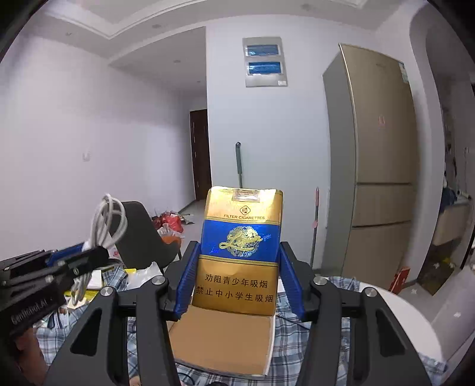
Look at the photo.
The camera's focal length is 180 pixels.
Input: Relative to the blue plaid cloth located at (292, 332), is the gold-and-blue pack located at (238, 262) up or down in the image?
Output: Up
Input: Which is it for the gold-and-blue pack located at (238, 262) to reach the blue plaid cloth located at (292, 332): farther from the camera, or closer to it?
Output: Farther
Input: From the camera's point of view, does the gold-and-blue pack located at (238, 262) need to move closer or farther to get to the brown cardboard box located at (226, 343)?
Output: Farther
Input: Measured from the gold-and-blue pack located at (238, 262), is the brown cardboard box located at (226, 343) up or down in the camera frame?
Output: Down
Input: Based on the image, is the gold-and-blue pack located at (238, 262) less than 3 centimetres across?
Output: No
